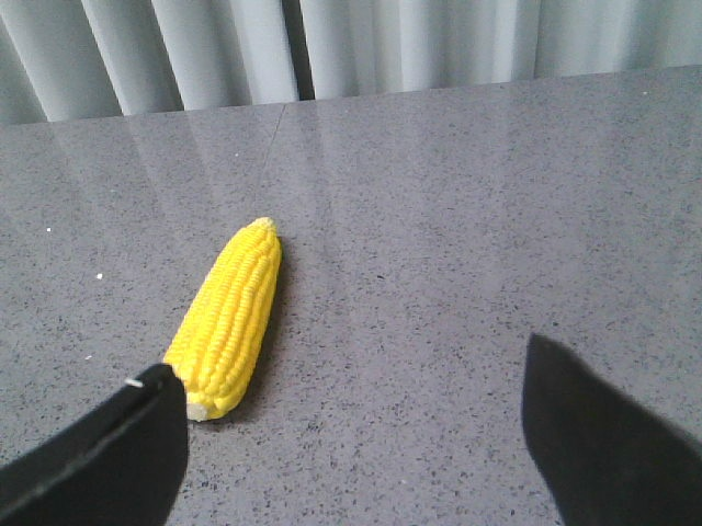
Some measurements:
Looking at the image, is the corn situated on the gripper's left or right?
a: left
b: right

a

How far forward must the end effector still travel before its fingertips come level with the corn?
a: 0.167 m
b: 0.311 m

a

